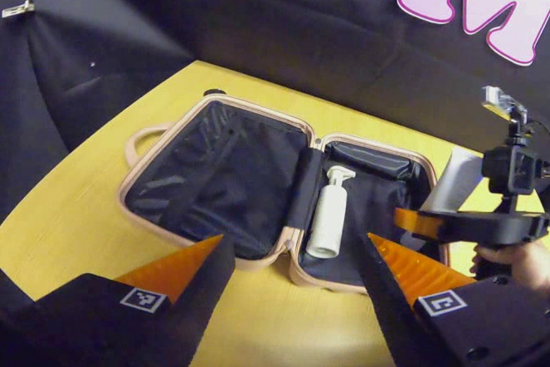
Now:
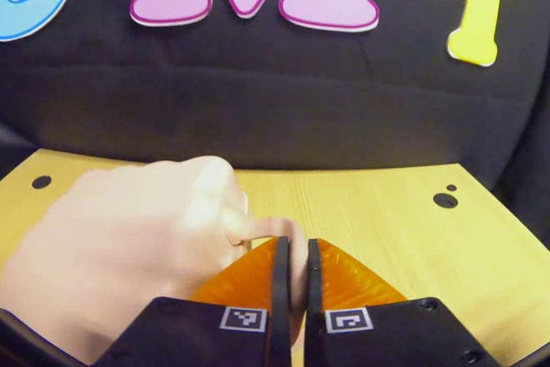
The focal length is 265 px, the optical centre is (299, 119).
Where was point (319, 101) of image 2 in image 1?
[477, 96]
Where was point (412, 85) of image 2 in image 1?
[528, 105]
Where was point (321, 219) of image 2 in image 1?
[443, 173]
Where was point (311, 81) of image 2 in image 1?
[480, 83]
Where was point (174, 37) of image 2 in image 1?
[417, 26]
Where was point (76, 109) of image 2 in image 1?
[296, 42]
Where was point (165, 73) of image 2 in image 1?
[398, 45]
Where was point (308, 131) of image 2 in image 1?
[459, 112]
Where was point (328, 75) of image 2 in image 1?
[490, 83]
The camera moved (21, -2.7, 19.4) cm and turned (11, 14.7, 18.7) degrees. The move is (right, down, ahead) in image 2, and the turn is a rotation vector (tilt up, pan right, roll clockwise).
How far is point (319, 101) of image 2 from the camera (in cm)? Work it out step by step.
Same point in image 1: (477, 96)
Lens distortion: too large to triangulate
Estimated depth ≈ 41.1 cm
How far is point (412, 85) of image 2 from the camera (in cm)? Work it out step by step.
Same point in image 1: (528, 105)
Lens distortion: too large to triangulate
Estimated depth ≈ 42.2 cm
